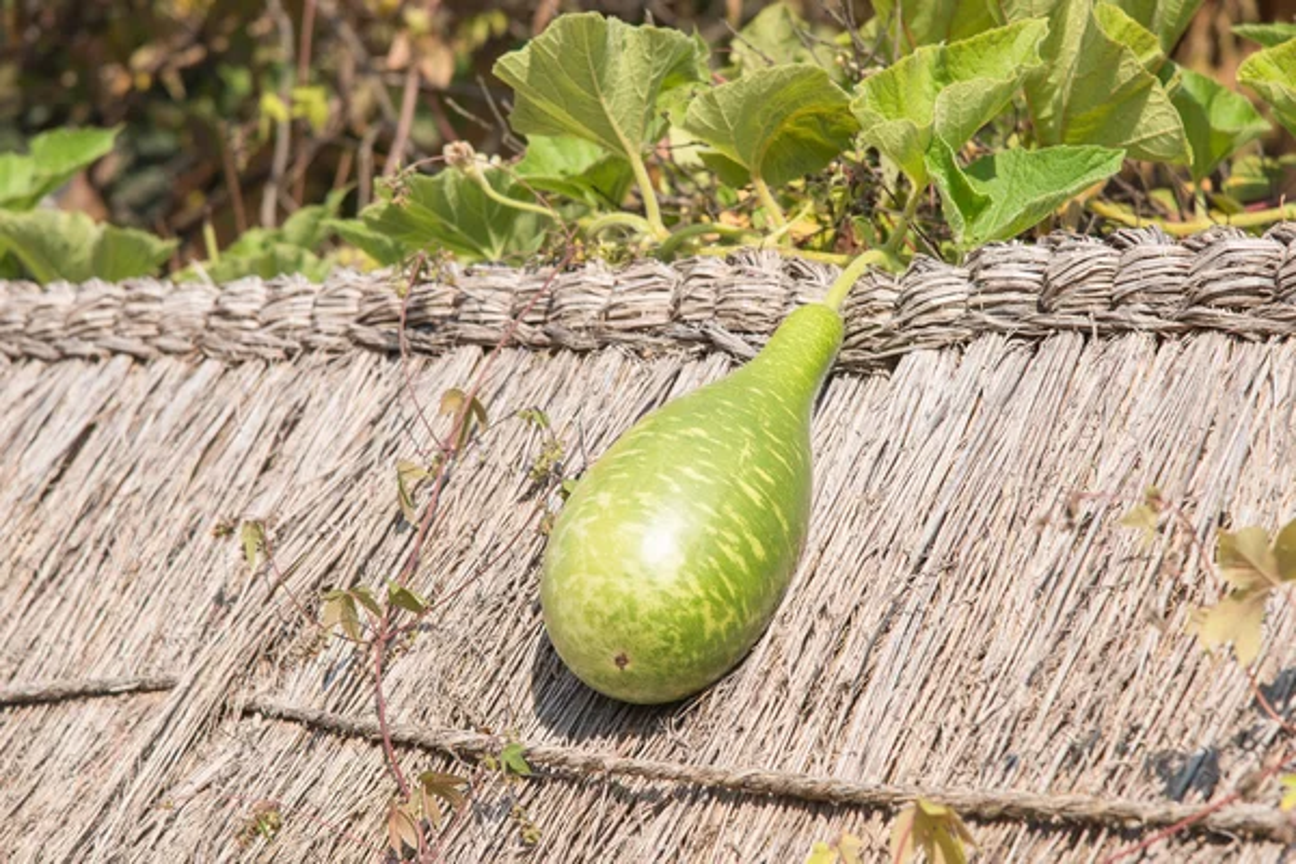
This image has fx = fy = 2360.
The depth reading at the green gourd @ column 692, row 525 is 1.62 metres.
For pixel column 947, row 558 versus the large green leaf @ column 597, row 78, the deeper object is the large green leaf @ column 597, row 78.
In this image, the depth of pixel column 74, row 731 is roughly 1.90 metres.
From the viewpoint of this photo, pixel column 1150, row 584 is 1.56 metres away.
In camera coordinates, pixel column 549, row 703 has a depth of 1.70 metres.
